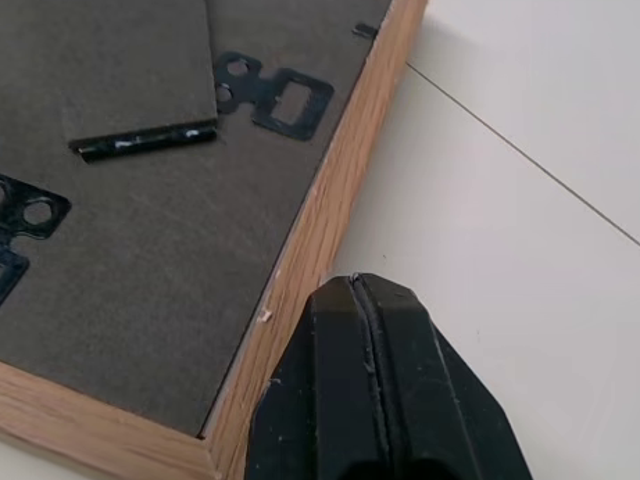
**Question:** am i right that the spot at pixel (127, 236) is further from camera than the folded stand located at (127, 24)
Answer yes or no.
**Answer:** No

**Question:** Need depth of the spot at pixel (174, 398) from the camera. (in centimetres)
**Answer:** Looks like 9cm.

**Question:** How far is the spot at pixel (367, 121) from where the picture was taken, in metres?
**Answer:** The camera is 0.14m from the spot at pixel (367, 121).

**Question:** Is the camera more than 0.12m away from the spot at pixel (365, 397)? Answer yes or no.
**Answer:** No

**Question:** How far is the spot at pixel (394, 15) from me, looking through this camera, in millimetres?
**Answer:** The depth is 166mm.

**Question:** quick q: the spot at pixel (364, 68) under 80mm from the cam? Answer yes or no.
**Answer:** No

